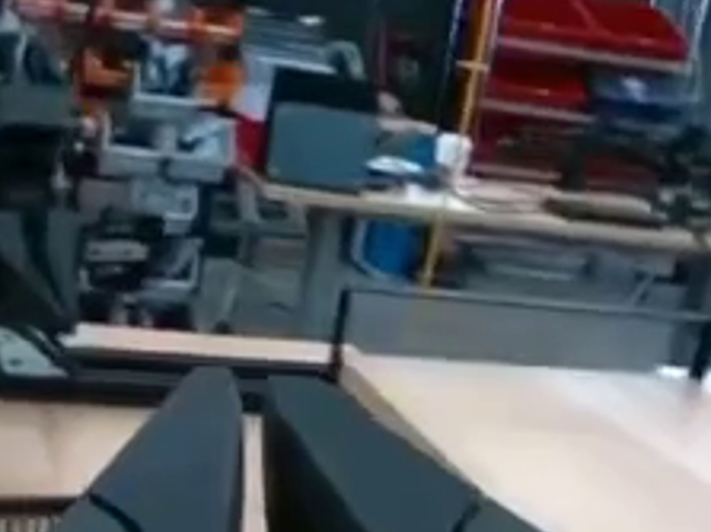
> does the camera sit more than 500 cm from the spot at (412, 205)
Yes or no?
no
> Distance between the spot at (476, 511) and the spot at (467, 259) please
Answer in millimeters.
3849 mm
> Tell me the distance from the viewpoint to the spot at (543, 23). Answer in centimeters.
409.7 cm
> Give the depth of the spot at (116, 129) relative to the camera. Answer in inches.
89.9 in
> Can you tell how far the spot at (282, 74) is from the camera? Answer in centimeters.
232.0 cm
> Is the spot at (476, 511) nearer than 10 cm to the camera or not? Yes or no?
yes
